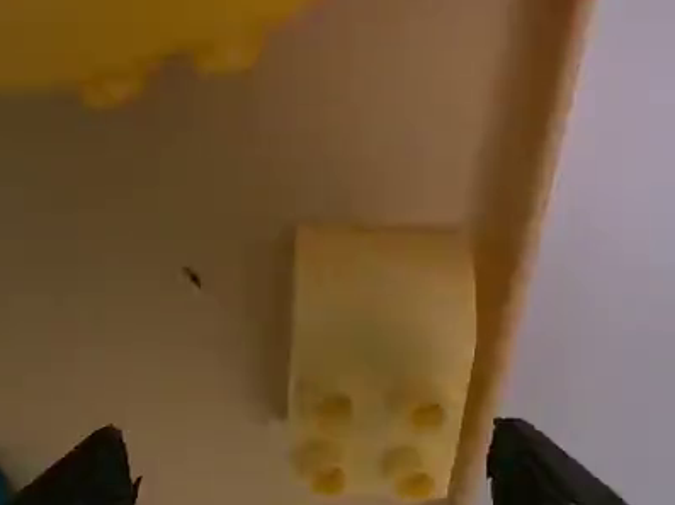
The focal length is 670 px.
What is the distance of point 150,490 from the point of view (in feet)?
0.51

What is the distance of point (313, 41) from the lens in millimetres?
109

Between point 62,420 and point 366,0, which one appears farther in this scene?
point 62,420

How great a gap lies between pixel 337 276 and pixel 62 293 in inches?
2.21

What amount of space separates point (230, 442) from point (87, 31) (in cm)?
9.8

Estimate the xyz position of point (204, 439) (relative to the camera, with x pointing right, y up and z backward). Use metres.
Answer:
(-0.029, -0.041, -0.148)

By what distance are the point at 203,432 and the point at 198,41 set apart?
0.309 ft

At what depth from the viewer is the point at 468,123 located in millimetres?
116

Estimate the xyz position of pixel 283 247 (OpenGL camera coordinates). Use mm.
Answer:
(-10, 1, -127)

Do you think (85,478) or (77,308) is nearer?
(85,478)

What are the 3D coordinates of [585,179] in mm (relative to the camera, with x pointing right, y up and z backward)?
(46, 14, -125)

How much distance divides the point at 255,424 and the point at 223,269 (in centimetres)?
3.9

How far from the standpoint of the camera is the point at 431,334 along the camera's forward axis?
11.7cm

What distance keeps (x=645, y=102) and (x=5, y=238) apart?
0.12 meters

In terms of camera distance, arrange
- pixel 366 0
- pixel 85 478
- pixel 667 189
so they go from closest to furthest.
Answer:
1. pixel 85 478
2. pixel 366 0
3. pixel 667 189

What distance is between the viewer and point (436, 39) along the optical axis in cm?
11.0

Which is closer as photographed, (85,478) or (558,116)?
(85,478)

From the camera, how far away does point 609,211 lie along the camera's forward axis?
12.9 centimetres

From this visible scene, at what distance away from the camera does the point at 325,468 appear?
0.12m

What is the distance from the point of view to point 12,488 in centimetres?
14.9

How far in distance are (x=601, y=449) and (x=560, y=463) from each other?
0.283ft

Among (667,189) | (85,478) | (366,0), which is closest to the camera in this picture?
(85,478)

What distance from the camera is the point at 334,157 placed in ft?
0.39
